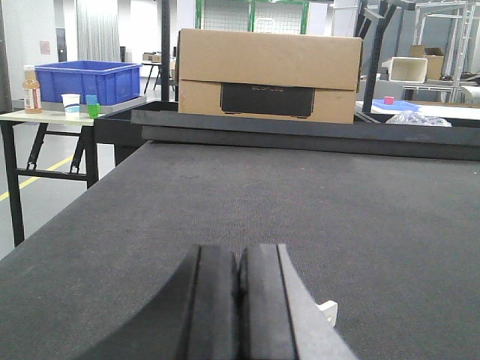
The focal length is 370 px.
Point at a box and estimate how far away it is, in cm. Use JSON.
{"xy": [234, 74], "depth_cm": 95.2}
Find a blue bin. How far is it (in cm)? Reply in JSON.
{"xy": [114, 82], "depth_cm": 162.2}
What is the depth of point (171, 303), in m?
0.083
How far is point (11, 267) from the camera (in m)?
0.417
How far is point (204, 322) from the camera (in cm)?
7.7
